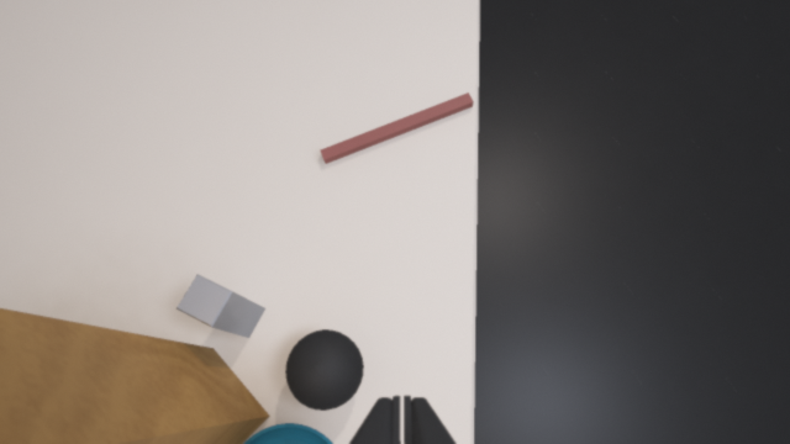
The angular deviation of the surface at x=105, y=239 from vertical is 90 deg.
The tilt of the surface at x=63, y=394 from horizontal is 90 deg.
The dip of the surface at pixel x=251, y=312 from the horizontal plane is 90 deg.
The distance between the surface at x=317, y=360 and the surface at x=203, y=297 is 67 mm.
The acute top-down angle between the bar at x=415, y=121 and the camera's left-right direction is 22 deg.
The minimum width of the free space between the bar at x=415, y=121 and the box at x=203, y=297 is 103 mm.
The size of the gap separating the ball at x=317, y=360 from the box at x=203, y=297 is 34 mm.
